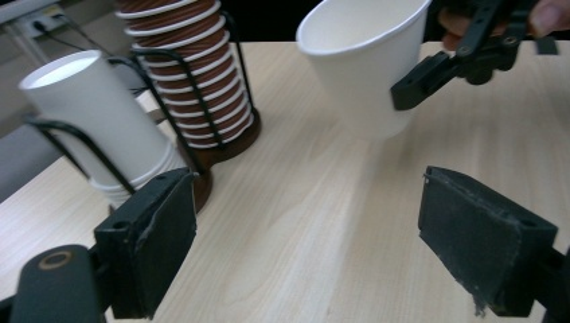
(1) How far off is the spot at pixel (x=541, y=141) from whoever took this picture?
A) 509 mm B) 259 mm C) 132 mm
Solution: B
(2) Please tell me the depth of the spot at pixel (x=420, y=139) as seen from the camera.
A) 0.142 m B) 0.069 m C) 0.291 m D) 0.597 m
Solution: C
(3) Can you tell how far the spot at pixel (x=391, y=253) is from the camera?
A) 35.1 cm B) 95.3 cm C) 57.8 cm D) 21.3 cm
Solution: D
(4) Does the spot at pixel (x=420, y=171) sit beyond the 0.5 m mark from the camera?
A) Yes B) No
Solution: B
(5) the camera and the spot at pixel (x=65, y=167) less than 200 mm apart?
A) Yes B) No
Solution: B
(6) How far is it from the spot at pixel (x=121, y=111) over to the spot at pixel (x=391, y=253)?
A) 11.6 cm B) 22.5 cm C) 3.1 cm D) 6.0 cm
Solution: B
